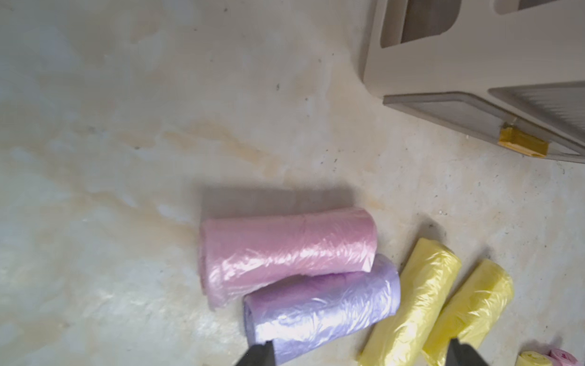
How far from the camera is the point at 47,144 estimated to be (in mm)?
150

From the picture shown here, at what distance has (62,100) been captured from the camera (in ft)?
0.49

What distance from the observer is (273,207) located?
0.630 feet

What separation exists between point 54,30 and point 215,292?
120 millimetres

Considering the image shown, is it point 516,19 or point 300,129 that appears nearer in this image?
point 516,19

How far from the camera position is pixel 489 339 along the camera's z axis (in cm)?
30.8

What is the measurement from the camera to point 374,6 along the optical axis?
7.61 inches

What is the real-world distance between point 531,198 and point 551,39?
0.892 feet

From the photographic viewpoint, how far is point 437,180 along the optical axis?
0.24m

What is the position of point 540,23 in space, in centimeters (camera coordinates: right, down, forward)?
(8.5, -5.1, 9.3)

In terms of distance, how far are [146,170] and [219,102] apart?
4.5cm

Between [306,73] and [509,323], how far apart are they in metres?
0.34

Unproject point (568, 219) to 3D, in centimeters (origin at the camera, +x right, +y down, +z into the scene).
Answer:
(34.1, 4.3, 33.6)

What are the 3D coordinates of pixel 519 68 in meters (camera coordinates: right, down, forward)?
(0.082, -0.039, 0.100)

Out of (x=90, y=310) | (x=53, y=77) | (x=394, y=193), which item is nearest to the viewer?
(x=53, y=77)

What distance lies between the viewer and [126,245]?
0.17 metres

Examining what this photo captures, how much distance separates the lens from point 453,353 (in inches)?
3.22

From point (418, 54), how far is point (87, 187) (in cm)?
16.2

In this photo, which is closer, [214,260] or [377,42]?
[214,260]

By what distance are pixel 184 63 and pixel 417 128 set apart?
0.512 feet

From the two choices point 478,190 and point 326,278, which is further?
point 478,190

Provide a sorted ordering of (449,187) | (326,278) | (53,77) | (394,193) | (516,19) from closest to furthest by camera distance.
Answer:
(516,19), (53,77), (326,278), (394,193), (449,187)

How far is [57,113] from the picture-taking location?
0.488 ft
